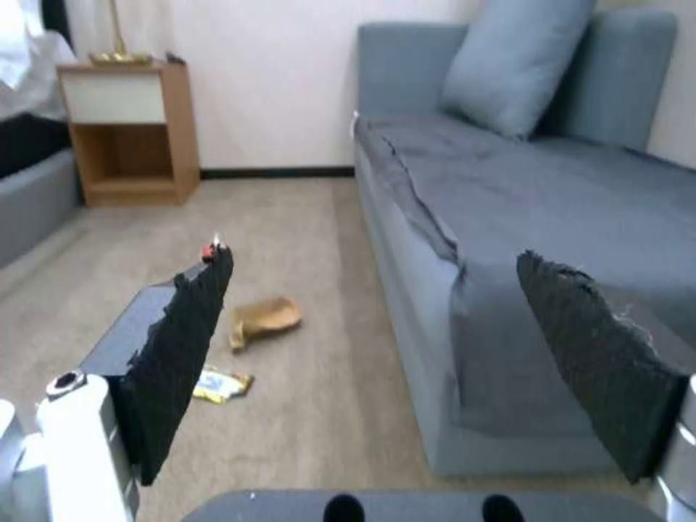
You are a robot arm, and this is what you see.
Prompt: Say the depth of the brown paper seen at <264, 320>. Report lengths in millimetres.
Response: 869 mm

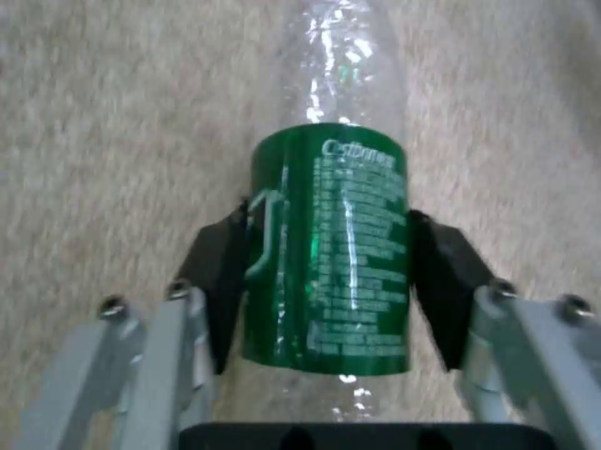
Prompt: Say the depth of the spot at <335, 180>. Report lengths in millimetres.
Response: 92 mm

